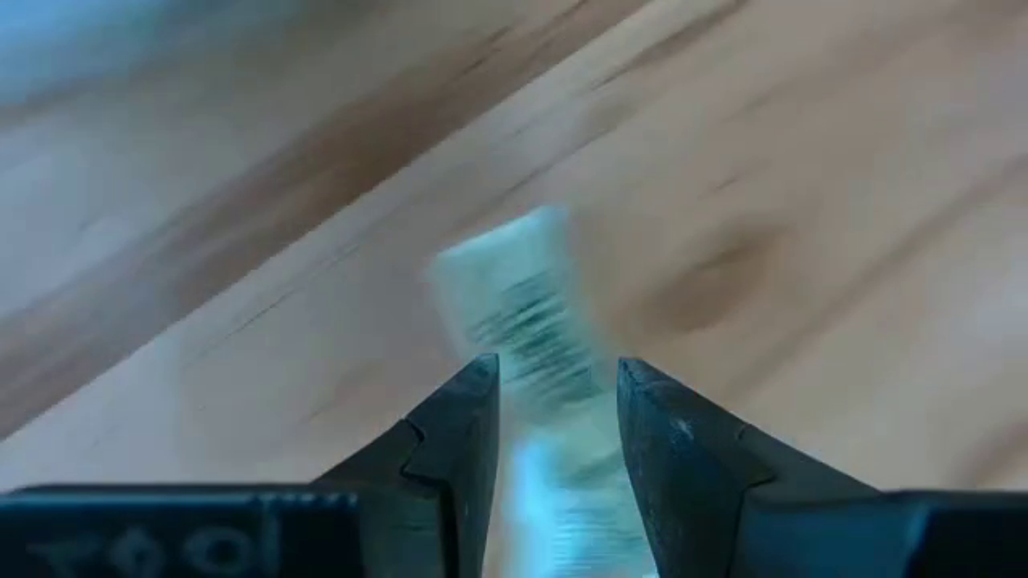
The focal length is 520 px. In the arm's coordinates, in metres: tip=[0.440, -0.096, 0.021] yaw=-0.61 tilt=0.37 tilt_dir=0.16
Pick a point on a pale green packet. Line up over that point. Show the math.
Pale green packet: pixel (511, 307)
Going straight down, the gripper lands at: (548, 372)
Gap right in the image ≈ -0.009 m
Gap up in the image ≈ 0.015 m
Image right, in the arm's axes = (cos(yaw), sin(yaw)) = (cos(-0.61), sin(-0.61)) = (0.820, -0.573)
Image up, in the arm's axes = (-sin(yaw), cos(yaw)) = (0.573, 0.820)
Move = gap right × image right + gap up × image up = -0.009 × (0.820, -0.573) + 0.015 × (0.573, 0.820) = (0.001, 0.017) m
New position = tip + move = (0.440, -0.096) + (0.001, 0.017) = (0.441, -0.079) m
Length of the move = √(0.001² + 0.017²) = 0.017 m
Lined up to begin with (within 0.02 m)? 0.017 < 0.02, so yes
